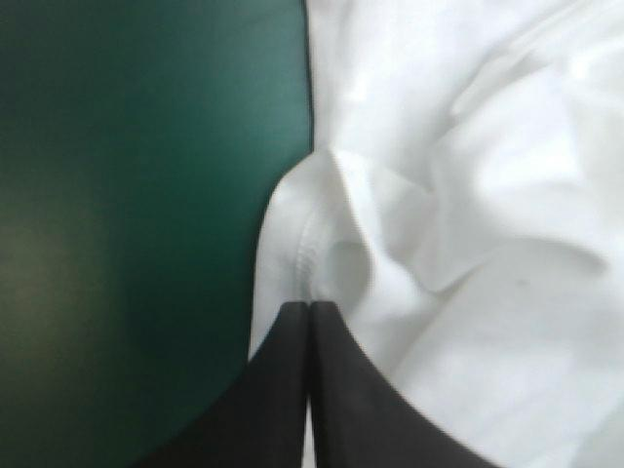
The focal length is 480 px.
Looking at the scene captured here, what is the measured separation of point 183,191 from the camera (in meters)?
0.149

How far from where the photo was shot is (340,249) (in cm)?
14.2

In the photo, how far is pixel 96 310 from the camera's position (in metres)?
0.149

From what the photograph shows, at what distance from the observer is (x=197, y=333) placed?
0.154 metres

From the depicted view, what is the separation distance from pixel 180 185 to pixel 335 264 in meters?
0.053

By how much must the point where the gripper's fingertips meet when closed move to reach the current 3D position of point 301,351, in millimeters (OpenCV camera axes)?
(-3, -5, -28)

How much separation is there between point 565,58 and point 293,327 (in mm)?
119

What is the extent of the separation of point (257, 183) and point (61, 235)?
0.060 m

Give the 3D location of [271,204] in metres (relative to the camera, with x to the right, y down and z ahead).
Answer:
(-0.011, -0.002, 0.146)

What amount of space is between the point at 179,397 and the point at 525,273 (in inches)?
4.44

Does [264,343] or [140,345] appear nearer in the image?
[264,343]

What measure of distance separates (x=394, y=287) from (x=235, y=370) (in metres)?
0.060

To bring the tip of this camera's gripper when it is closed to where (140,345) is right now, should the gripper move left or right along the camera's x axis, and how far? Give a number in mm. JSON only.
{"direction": "left", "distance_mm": 54}

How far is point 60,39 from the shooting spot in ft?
0.450

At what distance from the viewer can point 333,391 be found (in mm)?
78

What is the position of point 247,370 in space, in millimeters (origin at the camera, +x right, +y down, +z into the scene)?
(-11, 28, 85)

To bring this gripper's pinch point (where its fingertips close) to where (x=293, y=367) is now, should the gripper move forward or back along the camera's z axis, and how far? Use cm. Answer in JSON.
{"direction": "back", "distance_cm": 3.4}

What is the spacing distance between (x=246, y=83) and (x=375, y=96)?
4.0 centimetres

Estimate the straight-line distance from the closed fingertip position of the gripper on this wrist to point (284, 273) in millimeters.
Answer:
29

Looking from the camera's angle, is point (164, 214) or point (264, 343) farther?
point (164, 214)

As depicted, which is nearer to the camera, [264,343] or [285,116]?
[264,343]

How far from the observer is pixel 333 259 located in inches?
5.58

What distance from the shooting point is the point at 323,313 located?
0.352 feet

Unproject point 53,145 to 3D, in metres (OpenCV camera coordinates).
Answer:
(-0.074, -0.019, 0.141)

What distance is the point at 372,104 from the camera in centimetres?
14.9
